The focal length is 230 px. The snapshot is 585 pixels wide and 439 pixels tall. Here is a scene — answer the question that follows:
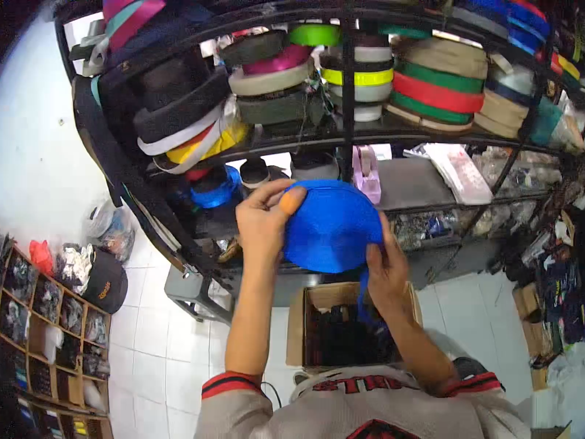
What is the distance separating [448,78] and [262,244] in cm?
50.3

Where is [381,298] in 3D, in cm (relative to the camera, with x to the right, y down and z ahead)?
(12.7, 11.3, 29.0)

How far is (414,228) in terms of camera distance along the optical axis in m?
0.75

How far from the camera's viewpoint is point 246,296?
28.3 cm

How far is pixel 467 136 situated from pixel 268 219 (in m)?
0.55

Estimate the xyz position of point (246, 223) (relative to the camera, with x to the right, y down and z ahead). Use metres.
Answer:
(-0.057, 0.005, 0.276)

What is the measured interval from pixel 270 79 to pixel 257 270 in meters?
0.32

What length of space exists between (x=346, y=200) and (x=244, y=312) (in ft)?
0.66

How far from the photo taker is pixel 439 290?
1.29 m

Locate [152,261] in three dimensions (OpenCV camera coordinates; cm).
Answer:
(-138.6, 40.1, 187.7)

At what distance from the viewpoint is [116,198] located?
1.623 ft

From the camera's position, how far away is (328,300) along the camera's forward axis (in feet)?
2.74

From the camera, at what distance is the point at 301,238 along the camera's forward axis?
294 millimetres

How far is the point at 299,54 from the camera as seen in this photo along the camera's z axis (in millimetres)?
312

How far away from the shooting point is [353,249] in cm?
29.1

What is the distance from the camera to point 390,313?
0.30 metres
